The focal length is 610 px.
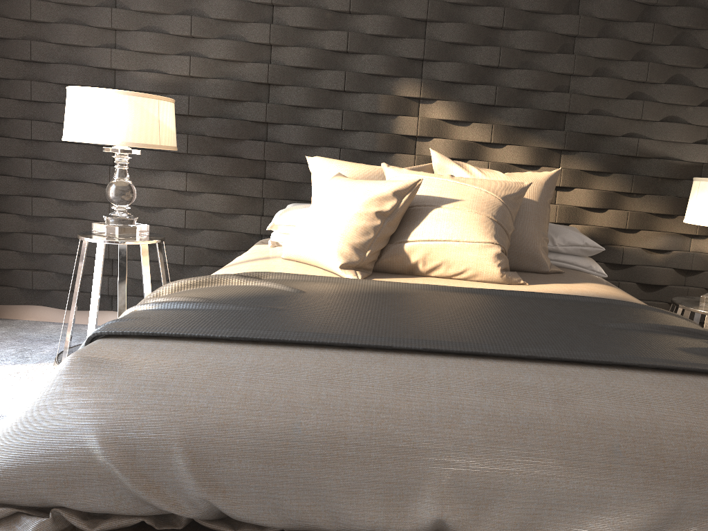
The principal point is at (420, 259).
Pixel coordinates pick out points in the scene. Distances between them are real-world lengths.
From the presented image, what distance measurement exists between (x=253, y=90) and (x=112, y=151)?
81cm

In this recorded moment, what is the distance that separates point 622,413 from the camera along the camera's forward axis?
1.31 metres

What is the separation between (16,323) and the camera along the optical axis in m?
3.32

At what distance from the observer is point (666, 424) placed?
130 centimetres

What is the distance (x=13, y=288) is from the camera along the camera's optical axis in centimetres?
329

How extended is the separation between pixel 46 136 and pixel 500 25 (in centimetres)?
244

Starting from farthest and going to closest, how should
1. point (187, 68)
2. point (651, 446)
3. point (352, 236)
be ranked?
point (187, 68)
point (352, 236)
point (651, 446)

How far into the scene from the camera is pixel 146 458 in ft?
3.87

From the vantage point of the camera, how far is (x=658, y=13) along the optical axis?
324cm

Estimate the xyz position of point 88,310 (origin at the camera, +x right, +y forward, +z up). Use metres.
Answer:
(-1.82, 3.33, -0.28)

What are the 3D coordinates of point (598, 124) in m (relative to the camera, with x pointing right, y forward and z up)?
(0.96, 3.27, 0.73)

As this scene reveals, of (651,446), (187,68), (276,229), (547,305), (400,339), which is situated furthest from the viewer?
(187,68)

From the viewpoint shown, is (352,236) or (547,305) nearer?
(547,305)

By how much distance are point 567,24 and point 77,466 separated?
297cm

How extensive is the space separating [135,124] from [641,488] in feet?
7.70

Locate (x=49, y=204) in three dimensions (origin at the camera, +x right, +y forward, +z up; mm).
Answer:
(-1973, 3231, 293)

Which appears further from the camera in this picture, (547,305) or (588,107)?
(588,107)

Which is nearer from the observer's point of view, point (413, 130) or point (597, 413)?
point (597, 413)

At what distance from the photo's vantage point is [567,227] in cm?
306

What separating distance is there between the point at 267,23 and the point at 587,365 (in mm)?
2553

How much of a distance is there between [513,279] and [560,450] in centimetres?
112

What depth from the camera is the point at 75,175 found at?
324cm

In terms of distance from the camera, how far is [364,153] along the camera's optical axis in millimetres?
3273
